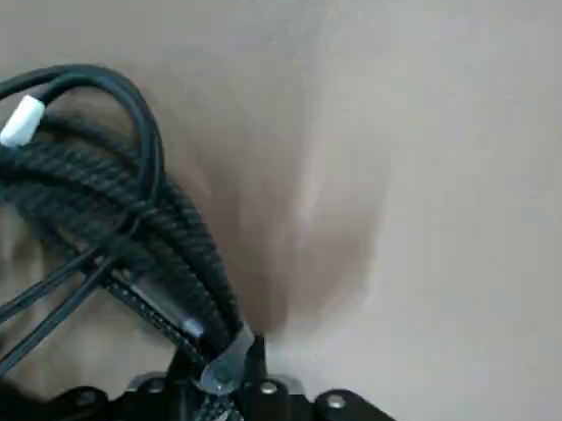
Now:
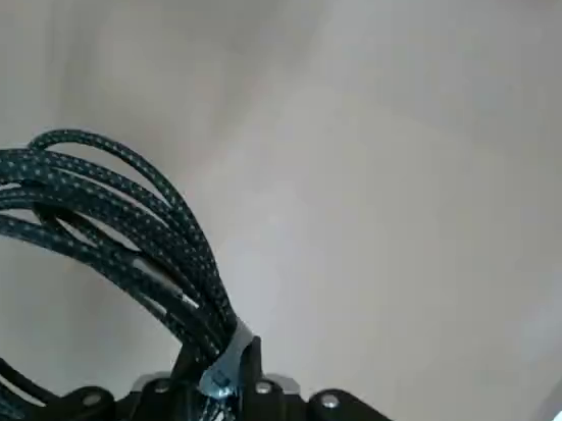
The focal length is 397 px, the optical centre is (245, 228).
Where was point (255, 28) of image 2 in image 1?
out of view
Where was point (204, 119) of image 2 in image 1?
[355, 143]
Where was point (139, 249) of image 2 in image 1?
moved
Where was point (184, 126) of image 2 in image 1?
[306, 169]
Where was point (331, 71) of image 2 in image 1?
out of view
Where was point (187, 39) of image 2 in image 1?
out of view
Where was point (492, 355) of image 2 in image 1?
out of view
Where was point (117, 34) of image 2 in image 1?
out of view
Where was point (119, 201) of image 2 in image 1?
moved
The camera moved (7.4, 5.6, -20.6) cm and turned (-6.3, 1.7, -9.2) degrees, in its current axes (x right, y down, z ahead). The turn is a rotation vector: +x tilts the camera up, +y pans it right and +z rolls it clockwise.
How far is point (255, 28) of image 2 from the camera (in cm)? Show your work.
Same point in image 1: out of view, so can't triangulate
Depth ≈ 31.2 cm
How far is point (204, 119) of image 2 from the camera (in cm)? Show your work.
Same point in image 1: (355, 143)
Lens distortion: small
Corrected for the turn = (355, 143) rotated by (6.3, -1.7, 9.2) degrees = (361, 116)
Parallax in x = 361 − 204 = 157 px
Pixels from centre = 361 − 245 = 116 px
Depth = (focal length × move right − pixels from centre × move ahead) / parallax = (397 × 7.4 − 116 × (-20.6)) / 157 = (2937.8 − (-2389.6)) / 157 = 5327.4 / 157 = 33.9 cm
